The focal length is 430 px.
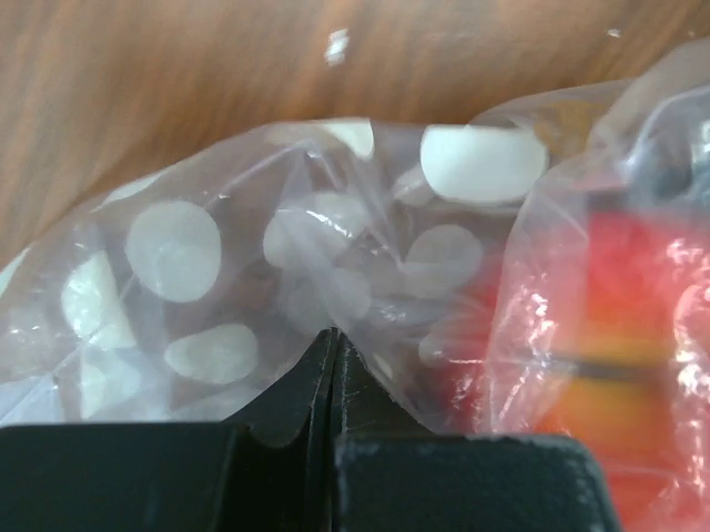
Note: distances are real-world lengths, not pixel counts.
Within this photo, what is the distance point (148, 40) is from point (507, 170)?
0.107 m

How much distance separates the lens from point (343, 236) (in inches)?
5.28

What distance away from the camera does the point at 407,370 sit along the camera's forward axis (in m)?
0.144

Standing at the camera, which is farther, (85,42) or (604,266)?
(604,266)

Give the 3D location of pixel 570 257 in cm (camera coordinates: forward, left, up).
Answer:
(13.8, -6.7, 0.4)

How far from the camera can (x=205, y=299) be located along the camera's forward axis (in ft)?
0.432

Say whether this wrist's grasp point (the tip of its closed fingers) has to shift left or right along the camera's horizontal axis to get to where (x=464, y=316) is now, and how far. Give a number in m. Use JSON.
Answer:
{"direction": "right", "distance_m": 0.041}

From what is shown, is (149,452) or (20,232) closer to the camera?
(149,452)

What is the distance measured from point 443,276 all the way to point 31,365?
0.416ft

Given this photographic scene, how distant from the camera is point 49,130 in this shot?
0.351 ft

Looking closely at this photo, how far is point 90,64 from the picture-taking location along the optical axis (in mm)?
103

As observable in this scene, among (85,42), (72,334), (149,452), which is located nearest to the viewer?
(149,452)

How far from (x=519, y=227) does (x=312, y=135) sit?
72 mm

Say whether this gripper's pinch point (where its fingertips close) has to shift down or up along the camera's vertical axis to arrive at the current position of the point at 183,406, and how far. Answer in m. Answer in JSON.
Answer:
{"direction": "down", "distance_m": 0.019}

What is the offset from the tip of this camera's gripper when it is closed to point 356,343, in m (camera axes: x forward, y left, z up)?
(-0.007, -0.006, 0.000)

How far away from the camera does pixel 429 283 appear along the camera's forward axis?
0.140m

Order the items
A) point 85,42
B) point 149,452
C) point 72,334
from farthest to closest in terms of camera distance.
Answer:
point 72,334 → point 85,42 → point 149,452

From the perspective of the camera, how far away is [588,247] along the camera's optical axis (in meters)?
0.139

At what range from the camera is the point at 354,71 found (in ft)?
0.390

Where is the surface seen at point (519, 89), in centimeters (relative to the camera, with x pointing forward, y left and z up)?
(13.3, -4.9, 5.6)

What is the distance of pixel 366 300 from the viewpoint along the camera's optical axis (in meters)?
0.140

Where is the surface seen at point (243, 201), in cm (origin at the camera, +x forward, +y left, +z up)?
(12.6, 3.5, 2.0)

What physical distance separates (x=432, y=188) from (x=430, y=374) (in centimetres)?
6.0

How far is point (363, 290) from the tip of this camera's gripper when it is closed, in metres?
0.022

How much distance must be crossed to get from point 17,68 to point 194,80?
1.53 inches

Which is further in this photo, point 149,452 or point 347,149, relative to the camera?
point 347,149

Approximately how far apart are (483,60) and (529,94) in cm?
2.0
